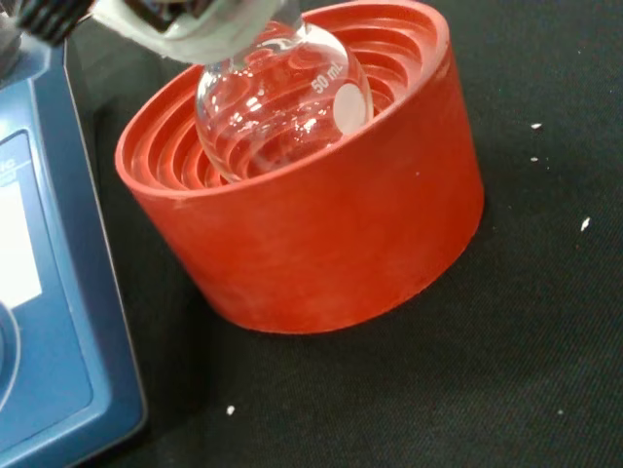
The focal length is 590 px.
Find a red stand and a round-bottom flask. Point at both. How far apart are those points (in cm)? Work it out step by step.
Red stand: pixel (312, 215), depth ~ 13.0 cm
Round-bottom flask: pixel (281, 97), depth ~ 14.6 cm
Offset in the image plane ~ 3.1 cm
Depth offset = 14.6 - 13.0 = 1.6 cm
Distance = sqrt(offset in the image plane**2 + depth offset**2) = sqrt(3.1**2 + 1.6**2) = 3.5 cm
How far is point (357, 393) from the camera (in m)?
0.135
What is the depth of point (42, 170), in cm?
16.2
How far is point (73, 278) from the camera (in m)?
0.140
